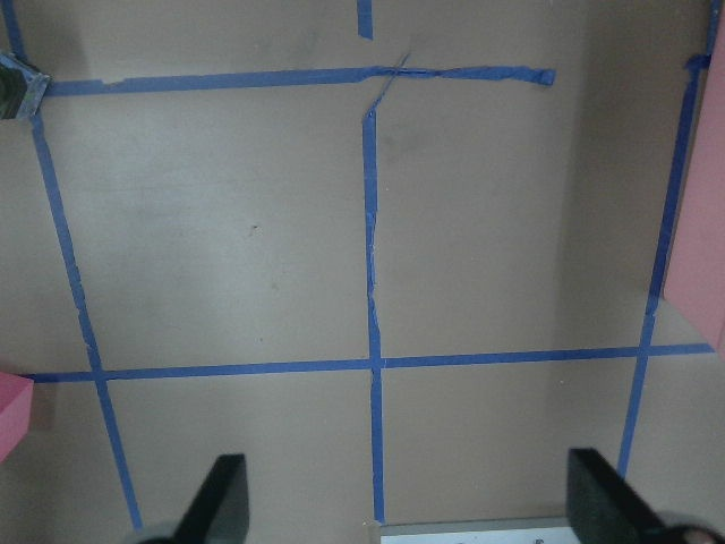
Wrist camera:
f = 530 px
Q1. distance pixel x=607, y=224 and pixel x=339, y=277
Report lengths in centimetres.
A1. 21.9 centimetres

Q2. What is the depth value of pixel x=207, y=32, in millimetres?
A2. 364 millimetres

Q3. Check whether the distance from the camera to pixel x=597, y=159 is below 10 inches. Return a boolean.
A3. False

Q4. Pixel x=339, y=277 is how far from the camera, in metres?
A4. 0.432 metres

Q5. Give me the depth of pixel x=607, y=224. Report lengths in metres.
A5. 0.420 metres

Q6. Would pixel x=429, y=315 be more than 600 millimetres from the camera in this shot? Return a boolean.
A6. False

